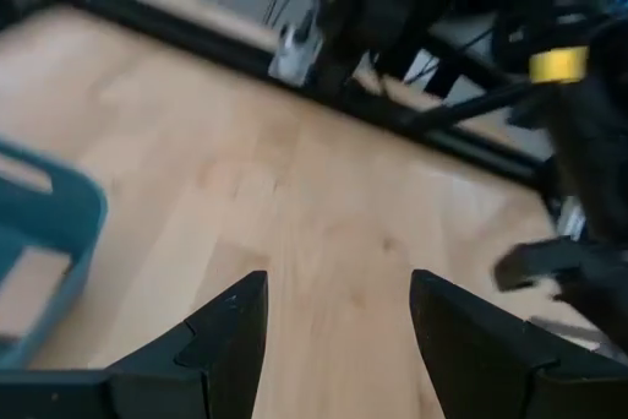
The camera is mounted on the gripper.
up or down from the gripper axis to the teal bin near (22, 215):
down
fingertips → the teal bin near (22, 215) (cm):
26
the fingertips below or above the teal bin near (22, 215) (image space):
below
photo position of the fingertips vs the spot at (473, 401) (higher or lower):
higher
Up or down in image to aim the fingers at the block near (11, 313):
down
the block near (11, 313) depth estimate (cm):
24
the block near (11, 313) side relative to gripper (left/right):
left
